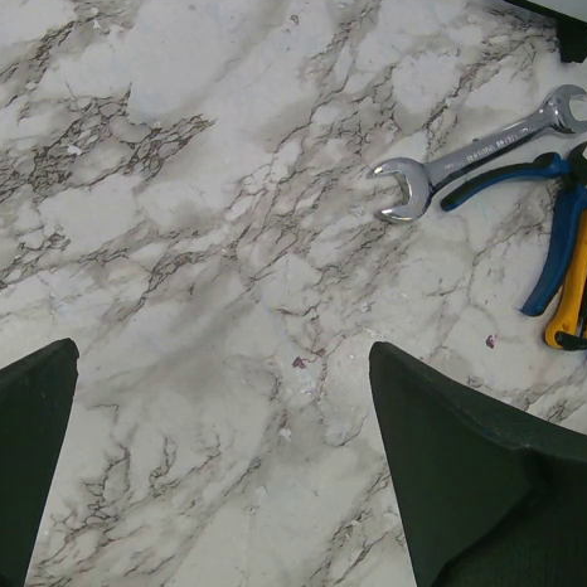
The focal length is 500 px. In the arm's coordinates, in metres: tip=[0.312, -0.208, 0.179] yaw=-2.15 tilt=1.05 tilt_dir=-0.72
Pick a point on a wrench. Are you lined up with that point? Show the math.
Wrench: at (421, 180)
Going straight down, the gripper lands at: (168, 362)
Error right in the picture ≈ 0.176 m
Error up in the picture ≈ 0.131 m
Picture right, in the arm's axes = (cos(yaw), sin(yaw)) = (cos(-2.15), sin(-2.15)) = (-0.547, -0.837)
Picture up, in the arm's axes = (-sin(yaw), cos(yaw)) = (0.837, -0.547)
Move = error right * picture right + error up * picture up = 0.176 * (-0.547, -0.837) + 0.131 * (0.837, -0.547) = (0.013, -0.219) m
New position = tip + move = (0.312, -0.208) + (0.013, -0.219) = (0.325, -0.427) m
Length of the move = sqrt(0.013^2 + (-0.219)^2) = 0.219 m
Lined up (within 0.02 m)? 0.219 >= 0.02, so no
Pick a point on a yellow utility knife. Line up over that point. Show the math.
Yellow utility knife: at (572, 329)
Going straight down, the gripper lands at: (168, 362)
Error right in the picture ≈ 0.298 m
Error up in the picture ≈ 0.025 m
Picture right, in the arm's axes = (cos(yaw), sin(yaw)) = (cos(-2.15), sin(-2.15)) = (-0.547, -0.837)
Picture up, in the arm's axes = (-sin(yaw), cos(yaw)) = (0.837, -0.547)
Move = error right * picture right + error up * picture up = 0.298 * (-0.547, -0.837) + 0.025 * (0.837, -0.547) = (-0.142, -0.263) m
New position = tip + move = (0.312, -0.208) + (-0.142, -0.263) = (0.170, -0.471) m
Length of the move = sqrt((-0.142)^2 + (-0.263)^2) = 0.299 m
Lined up before moving (within 0.02 m)? 0.299 >= 0.02, so no
